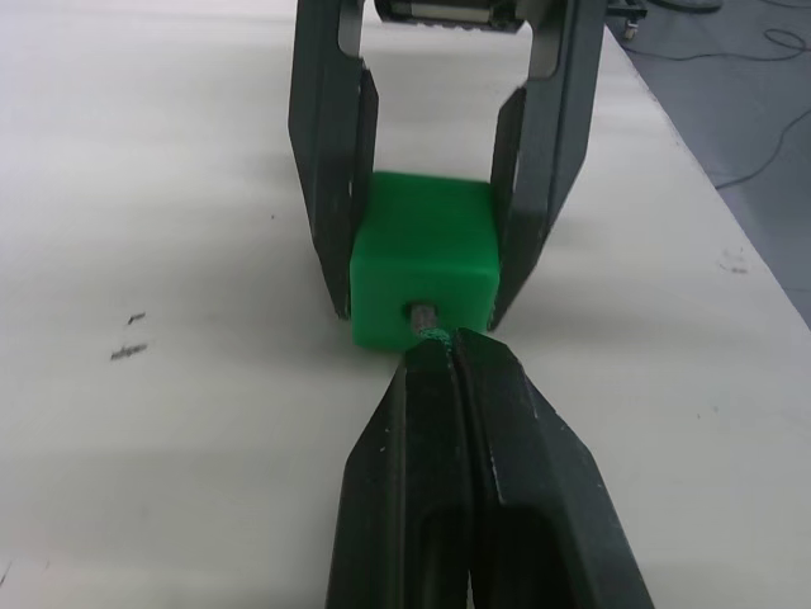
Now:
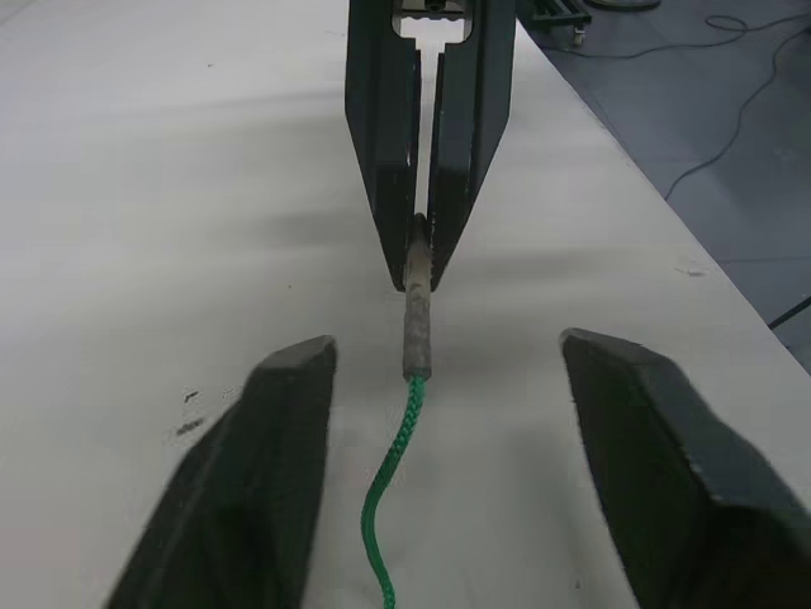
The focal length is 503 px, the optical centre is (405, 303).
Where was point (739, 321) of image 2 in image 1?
[783, 330]
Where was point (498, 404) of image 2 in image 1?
hidden
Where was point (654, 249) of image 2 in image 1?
[694, 236]
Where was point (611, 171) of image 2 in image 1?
[656, 147]
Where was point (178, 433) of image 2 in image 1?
[112, 357]
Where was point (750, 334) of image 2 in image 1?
[795, 346]
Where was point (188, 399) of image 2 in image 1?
[132, 320]
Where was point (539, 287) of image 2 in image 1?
[557, 257]
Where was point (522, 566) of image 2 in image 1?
hidden
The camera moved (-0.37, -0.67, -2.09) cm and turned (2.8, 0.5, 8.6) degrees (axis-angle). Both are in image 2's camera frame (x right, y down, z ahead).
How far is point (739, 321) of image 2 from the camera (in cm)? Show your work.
In image 1: (783, 330)
Lens distortion: small
Without the rotation = (783, 330) rotated by (-2.8, -0.5, -8.6) degrees = (778, 298)
Parallax in x = 778 - 739 = 39 px
Pixels from centre = 778 - 405 = 373 px
Depth = (focal length × move right - pixels from centre × move ahead) / parallax = (503 × (-0.37) - 373 × (-2.09)) / 39 = (-186.11 - (-779.57)) / 39 = 593.46 / 39 = 15.2 cm
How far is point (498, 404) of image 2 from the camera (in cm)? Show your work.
In image 1: hidden, so can't triangulate
Estimated depth ≈ 12.5 cm
